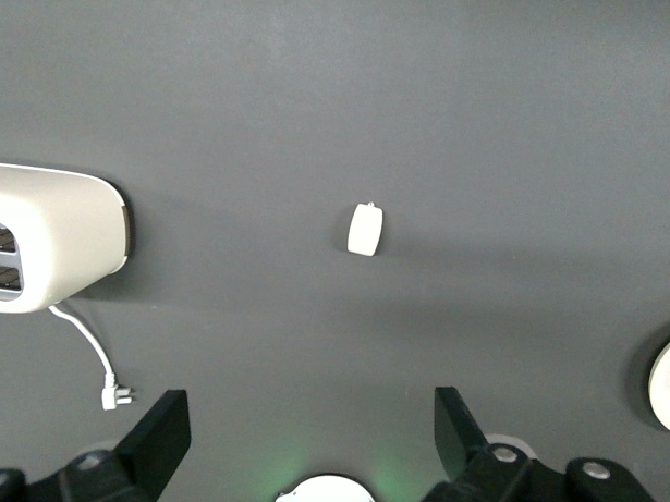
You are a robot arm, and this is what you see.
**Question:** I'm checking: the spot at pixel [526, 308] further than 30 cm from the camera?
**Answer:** Yes.

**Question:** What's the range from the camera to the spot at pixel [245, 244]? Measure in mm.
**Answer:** 571 mm.

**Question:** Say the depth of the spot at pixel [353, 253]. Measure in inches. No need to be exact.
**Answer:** 22 in.

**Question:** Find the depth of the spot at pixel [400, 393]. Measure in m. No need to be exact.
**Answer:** 0.62 m.

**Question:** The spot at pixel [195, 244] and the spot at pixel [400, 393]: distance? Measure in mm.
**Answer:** 363 mm.

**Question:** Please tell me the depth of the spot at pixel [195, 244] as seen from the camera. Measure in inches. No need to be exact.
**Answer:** 23 in.

